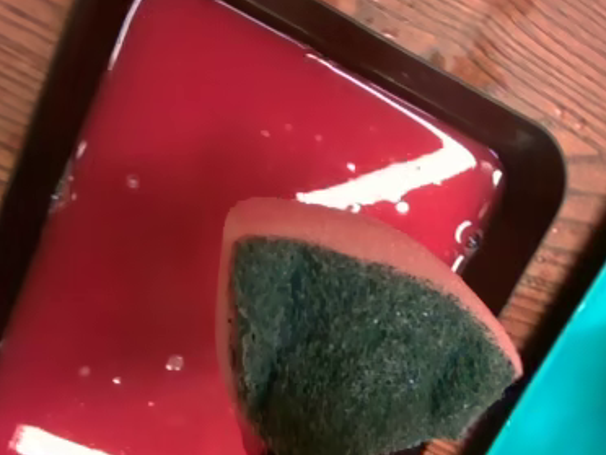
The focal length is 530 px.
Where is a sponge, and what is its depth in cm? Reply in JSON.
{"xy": [370, 359], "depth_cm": 8.0}
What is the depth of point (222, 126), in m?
0.21
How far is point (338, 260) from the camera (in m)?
0.08
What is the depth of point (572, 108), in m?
0.24
